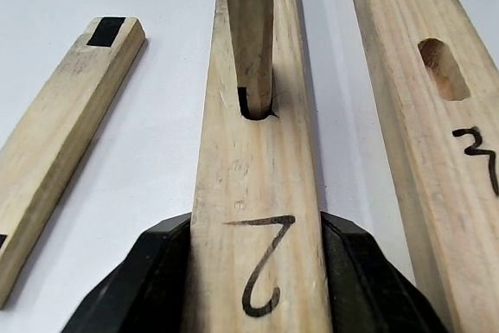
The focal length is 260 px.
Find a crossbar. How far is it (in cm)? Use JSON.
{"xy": [250, 32], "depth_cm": 6.8}
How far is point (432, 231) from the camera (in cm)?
8.3
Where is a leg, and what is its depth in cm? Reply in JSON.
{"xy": [263, 188], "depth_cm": 8.7}
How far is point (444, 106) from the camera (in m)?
0.10
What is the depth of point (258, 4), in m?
0.06
